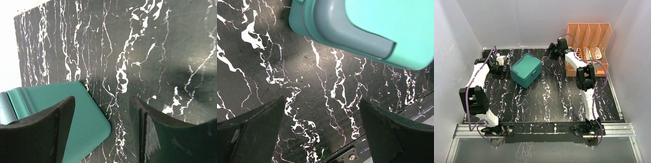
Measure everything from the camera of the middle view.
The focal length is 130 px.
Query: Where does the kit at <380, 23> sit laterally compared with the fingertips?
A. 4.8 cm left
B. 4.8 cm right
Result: B.
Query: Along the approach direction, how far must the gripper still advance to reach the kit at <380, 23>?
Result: 2.5 cm
